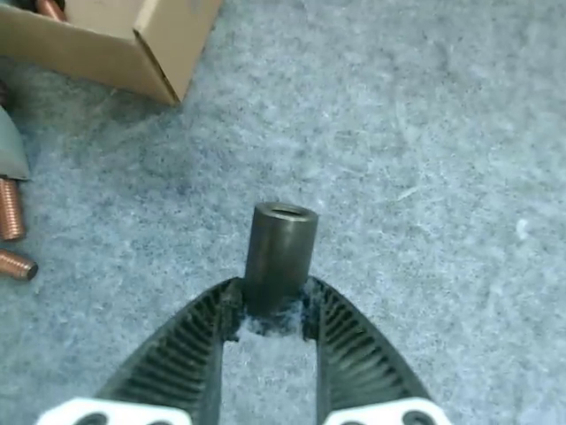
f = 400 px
If a marble started at the copper bolt @ (12, 229) and rolled straight toward the right edge of the photo, would it cross the photo's centre line?
Options: no | yes
yes
Would the copper bolt @ (12, 229) get closer to the centre if the camera's view shifted left?
Options: no | yes
yes
